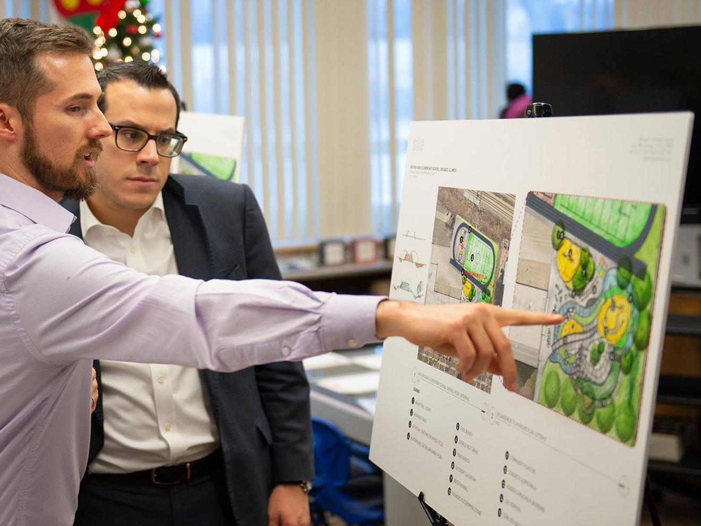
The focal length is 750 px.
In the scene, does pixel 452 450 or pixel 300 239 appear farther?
pixel 300 239

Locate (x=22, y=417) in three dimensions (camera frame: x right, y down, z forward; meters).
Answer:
(-0.51, 0.24, 1.14)

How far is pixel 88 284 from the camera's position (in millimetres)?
1001

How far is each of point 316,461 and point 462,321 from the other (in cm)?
183

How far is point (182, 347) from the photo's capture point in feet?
3.26

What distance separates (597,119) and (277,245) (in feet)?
14.1

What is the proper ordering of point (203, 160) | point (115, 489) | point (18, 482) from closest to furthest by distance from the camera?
point (18, 482) < point (115, 489) < point (203, 160)

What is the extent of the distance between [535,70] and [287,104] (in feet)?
9.05

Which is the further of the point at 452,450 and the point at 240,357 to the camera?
the point at 452,450

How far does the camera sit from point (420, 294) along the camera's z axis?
148 cm

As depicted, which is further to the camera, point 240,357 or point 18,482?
point 18,482

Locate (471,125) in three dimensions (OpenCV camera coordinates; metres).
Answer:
(0.22, -0.25, 1.35)

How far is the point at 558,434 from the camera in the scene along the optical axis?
1.12m

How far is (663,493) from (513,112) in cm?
254

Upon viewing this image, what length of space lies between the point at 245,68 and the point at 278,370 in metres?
3.65

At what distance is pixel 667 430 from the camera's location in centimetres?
332

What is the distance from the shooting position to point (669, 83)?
2.83 meters

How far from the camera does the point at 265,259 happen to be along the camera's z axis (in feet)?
5.93

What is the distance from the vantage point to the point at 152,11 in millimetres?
4742

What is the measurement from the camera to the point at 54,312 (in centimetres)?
101

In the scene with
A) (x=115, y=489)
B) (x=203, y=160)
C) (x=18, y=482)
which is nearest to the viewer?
(x=18, y=482)

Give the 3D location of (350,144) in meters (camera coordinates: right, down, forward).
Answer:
(0.00, -0.86, 5.43)

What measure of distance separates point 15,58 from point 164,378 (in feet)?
2.42
